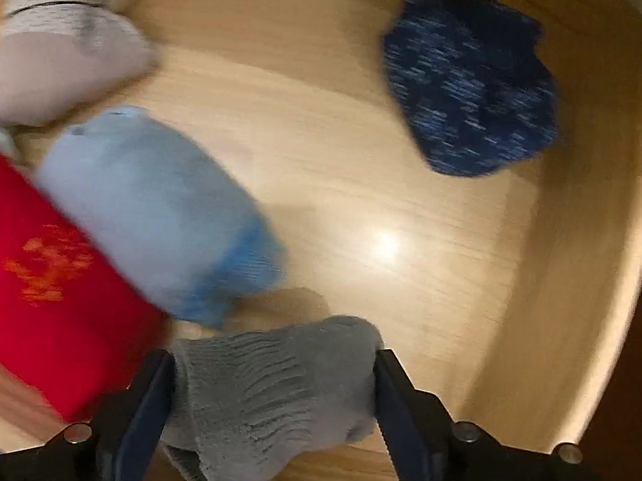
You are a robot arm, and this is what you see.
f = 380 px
If the red roll at [23, 272] and the dark blue speckled roll at [470, 97] traded places, would the dark blue speckled roll at [470, 97] then be on the right or left of the red roll at [23, 272] in the photo? Left
To stop the light blue roll at [154, 209] from being pushed sideways into the dark blue speckled roll at [470, 97], which side of the light blue roll at [154, 209] should a stopper go on, right or left, as the camera sees it? Right
After a horizontal flip of the image, would the grey ribbed roll at [267, 403] sit on the left side of the red roll at [23, 272]? Yes
Which of the grey ribbed roll at [267, 403] or the light blue roll at [154, 209] sits with a smaller gap to the image's upper border? The light blue roll
